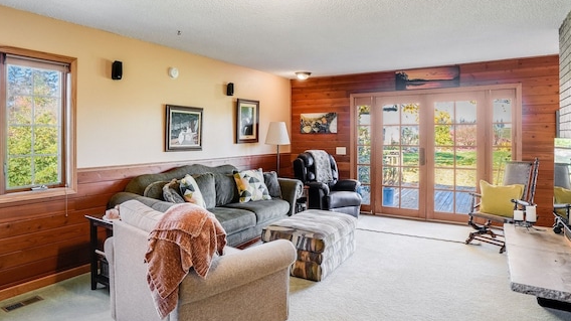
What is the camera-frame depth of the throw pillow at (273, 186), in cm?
511.7
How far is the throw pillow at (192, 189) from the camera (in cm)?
396.7
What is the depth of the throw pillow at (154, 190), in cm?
387.6
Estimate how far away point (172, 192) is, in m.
3.812
